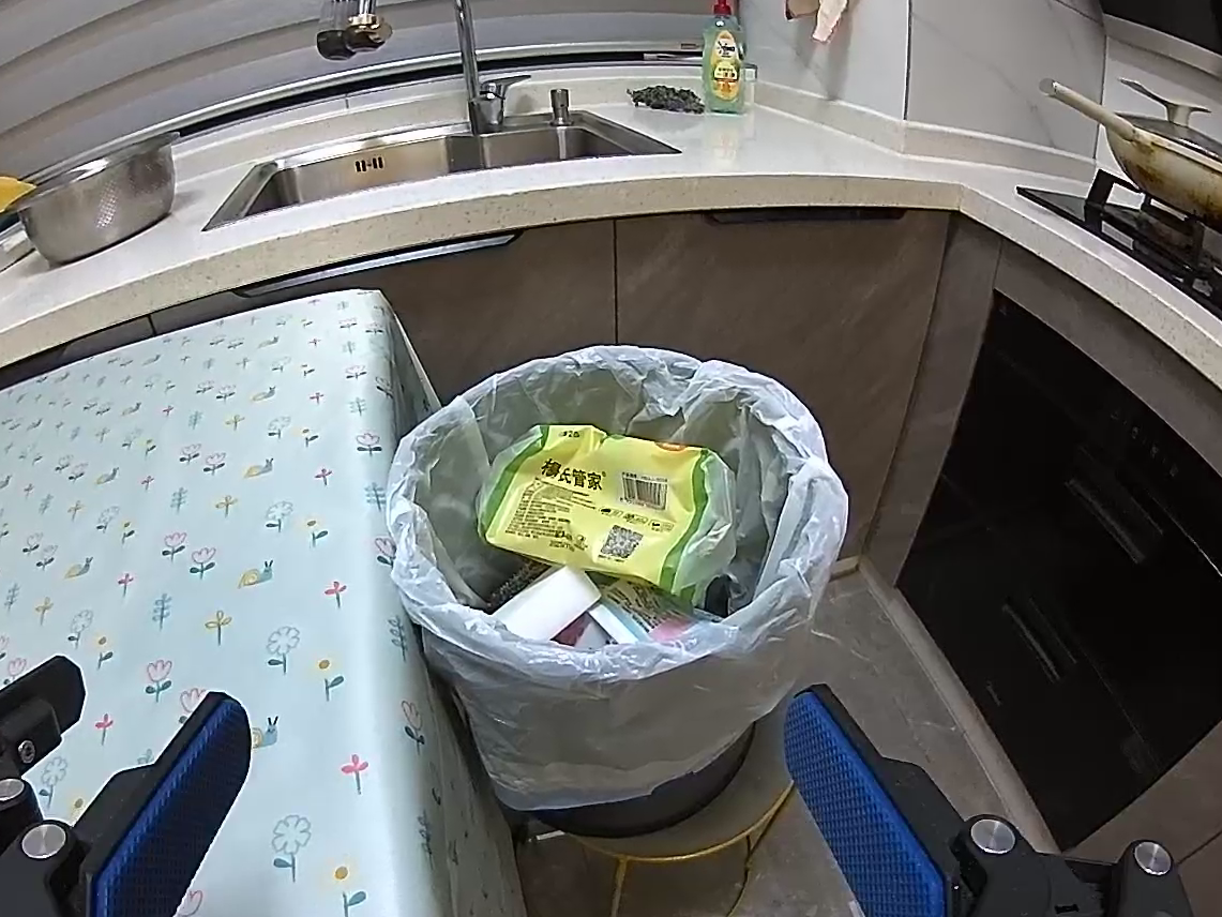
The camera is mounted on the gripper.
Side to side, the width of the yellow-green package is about 86 mm.
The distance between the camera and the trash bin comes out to 313 mm.
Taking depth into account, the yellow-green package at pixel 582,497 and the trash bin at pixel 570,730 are 161 mm apart.
